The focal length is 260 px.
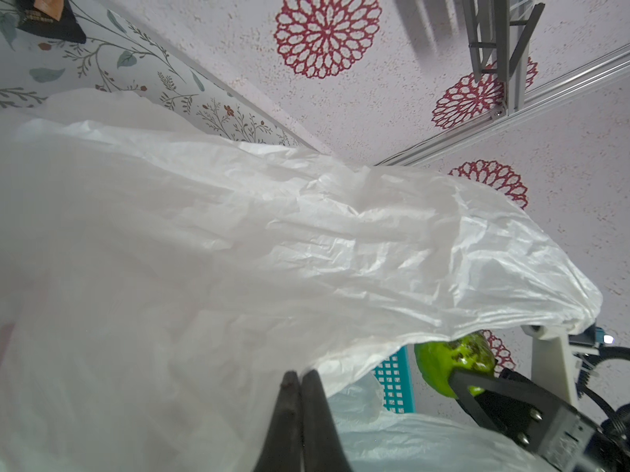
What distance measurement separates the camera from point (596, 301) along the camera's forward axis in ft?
0.614

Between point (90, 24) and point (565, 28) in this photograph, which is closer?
point (90, 24)

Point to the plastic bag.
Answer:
(234, 245)

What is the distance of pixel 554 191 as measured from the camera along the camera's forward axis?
614mm

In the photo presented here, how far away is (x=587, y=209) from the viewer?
0.579 m

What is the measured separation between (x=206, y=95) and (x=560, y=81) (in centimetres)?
74.7

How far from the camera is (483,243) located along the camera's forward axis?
17.1 cm

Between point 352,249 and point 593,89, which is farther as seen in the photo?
point 593,89

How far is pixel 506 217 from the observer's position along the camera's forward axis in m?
0.181

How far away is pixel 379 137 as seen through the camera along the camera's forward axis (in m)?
0.690

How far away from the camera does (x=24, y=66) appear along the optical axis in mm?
224

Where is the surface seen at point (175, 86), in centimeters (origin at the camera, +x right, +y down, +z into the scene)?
(-18.2, -18.3, 33.8)

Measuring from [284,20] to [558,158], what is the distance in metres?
0.656

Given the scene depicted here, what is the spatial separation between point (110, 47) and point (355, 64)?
0.372m

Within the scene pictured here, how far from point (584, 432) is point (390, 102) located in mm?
565

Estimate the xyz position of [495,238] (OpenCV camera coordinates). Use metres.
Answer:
(0.117, 0.001, 0.173)

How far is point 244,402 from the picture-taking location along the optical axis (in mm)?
112

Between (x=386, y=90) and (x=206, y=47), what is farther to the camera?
(x=386, y=90)
